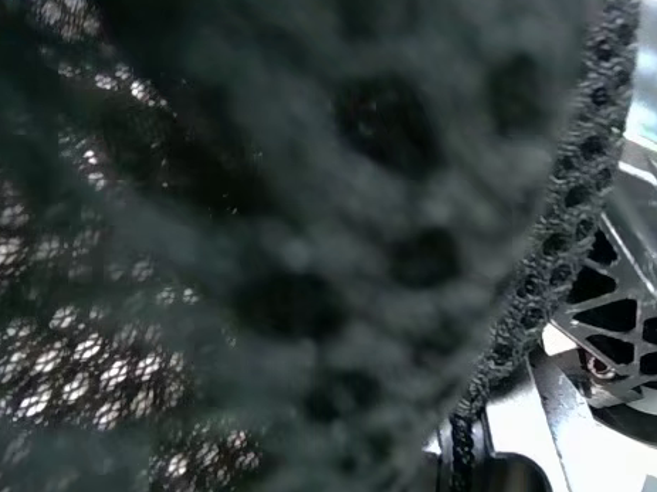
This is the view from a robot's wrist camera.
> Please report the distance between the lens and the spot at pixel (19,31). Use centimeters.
5.7 cm
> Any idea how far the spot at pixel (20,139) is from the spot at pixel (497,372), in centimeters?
6.1 cm
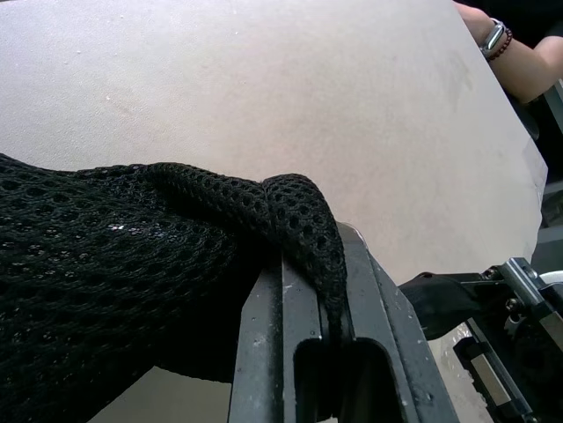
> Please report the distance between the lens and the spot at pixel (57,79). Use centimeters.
14.1 cm
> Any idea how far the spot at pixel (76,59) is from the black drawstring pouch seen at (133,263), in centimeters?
12.6 cm
